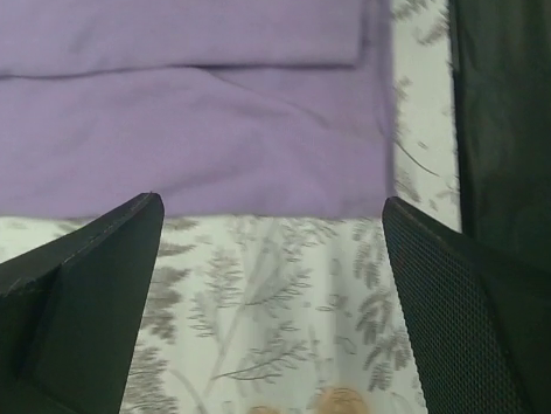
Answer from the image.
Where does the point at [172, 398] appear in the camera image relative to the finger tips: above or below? below
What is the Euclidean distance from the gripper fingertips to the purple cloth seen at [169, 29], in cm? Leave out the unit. 14.7
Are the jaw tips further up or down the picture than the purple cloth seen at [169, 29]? down
